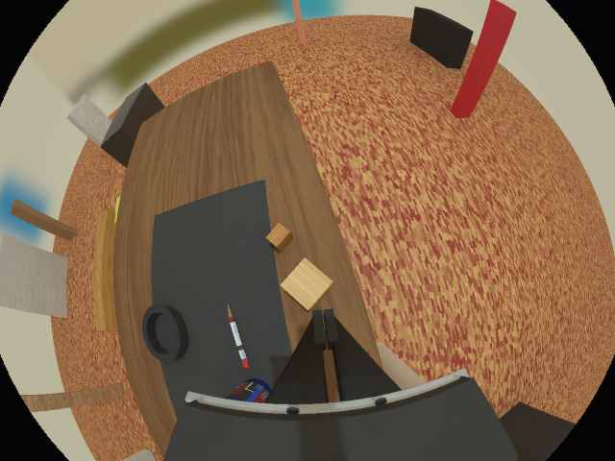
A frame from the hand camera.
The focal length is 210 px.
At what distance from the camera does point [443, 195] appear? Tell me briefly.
About 1077 millimetres.
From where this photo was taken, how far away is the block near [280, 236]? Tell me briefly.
Estimated at 284 millimetres.
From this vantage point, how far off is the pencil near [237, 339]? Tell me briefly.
The depth is 263 millimetres.
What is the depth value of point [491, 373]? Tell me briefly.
Roughly 675 millimetres from the viewpoint.
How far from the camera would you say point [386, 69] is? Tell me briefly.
It's about 1560 millimetres away.
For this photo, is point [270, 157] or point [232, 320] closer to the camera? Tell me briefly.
The closer one is point [232, 320].
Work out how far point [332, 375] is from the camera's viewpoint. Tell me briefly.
Approximately 241 millimetres.
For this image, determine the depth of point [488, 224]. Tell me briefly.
Somewhere near 974 millimetres.
